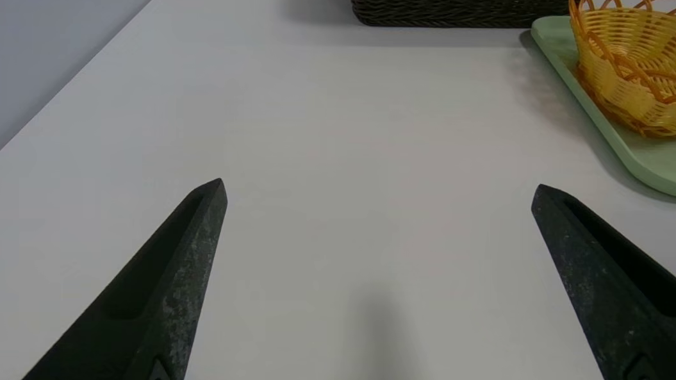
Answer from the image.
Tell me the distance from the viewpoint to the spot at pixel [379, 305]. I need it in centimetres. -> 19.6 centimeters
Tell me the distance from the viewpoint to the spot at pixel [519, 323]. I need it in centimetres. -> 18.6 centimeters
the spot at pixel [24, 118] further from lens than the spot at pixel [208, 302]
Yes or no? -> Yes
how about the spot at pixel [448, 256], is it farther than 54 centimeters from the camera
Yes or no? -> No
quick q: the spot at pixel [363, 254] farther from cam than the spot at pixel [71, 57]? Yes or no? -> No
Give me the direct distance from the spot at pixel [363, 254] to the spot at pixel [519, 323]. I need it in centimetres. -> 8.3 centimeters
